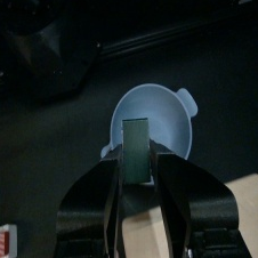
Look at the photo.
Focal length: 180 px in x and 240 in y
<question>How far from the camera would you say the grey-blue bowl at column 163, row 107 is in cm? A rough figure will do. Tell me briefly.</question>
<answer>31 centimeters from the camera.</answer>
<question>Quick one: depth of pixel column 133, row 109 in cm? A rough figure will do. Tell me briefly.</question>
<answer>Roughly 31 centimeters from the viewpoint.</answer>
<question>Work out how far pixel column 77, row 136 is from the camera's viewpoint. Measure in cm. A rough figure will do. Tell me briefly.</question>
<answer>33 centimeters from the camera.</answer>
